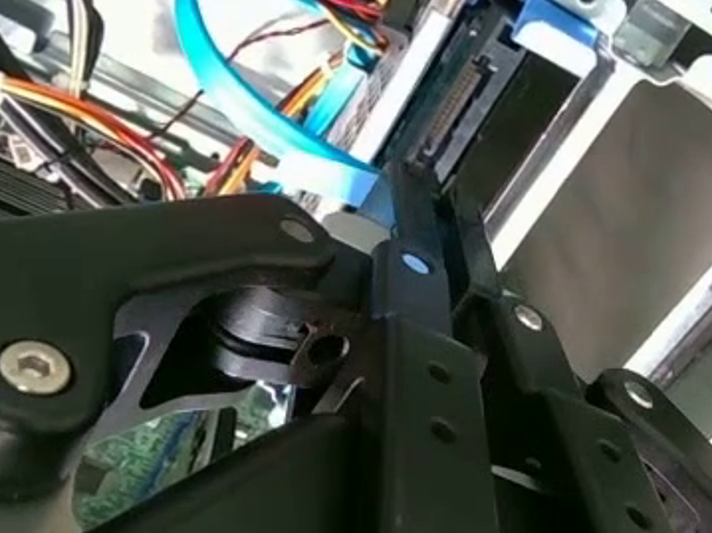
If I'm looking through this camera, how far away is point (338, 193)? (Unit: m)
0.163 meters
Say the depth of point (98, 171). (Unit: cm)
26.0 centimeters
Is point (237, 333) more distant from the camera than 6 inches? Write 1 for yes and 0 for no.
0
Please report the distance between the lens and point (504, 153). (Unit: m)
0.174 meters
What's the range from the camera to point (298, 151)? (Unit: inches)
6.2 inches
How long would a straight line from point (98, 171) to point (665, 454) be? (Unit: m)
0.207 meters
